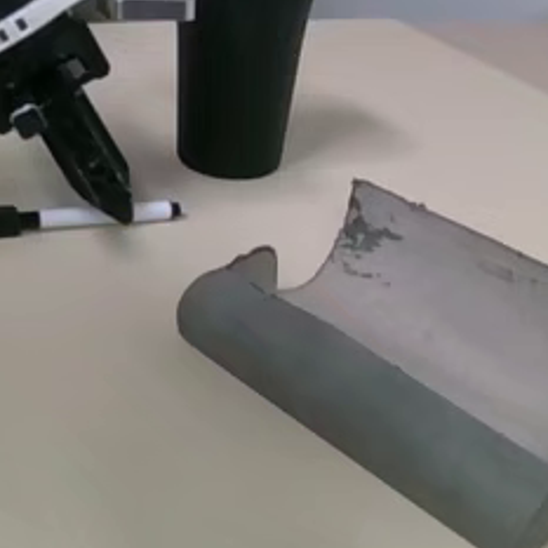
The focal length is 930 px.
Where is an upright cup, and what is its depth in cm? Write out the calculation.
Location: (241, 59)
Opposite edges: (177, 61), (297, 61)
Size in pixels = 297 - 177 = 120 px
Actual size ≈ 6.3 cm
Distance = focal length * actual size / size in pixels = 930 * 6.3 / 120 = 48.8 cm
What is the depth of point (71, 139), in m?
0.424
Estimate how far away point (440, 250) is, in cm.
38.8
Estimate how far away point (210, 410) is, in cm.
33.7
